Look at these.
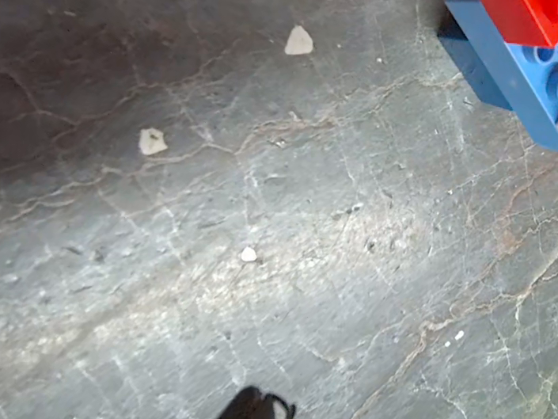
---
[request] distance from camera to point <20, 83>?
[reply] about 14.9 cm
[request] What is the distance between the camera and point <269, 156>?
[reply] about 17.1 cm
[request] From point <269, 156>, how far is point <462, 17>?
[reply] about 7.1 cm
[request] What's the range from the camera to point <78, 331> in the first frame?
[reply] about 17.2 cm
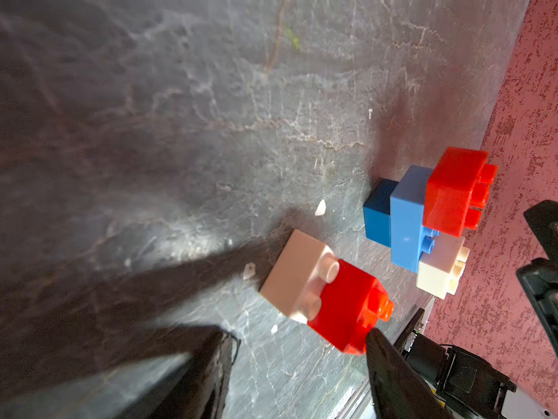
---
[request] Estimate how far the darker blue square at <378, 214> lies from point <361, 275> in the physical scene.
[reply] about 6.6 cm
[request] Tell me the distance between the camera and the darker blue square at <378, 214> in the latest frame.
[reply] about 15.4 cm
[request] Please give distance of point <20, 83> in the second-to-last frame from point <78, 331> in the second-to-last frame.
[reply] about 6.4 cm
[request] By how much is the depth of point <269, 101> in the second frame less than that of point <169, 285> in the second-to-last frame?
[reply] 9.3 cm
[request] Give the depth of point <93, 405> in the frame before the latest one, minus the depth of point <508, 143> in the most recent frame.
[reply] -35.7 cm
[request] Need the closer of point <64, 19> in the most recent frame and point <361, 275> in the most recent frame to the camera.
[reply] point <64, 19> in the most recent frame
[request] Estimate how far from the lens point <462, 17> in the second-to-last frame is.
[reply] about 14.8 cm
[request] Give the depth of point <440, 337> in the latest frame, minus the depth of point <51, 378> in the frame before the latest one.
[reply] 50.9 cm
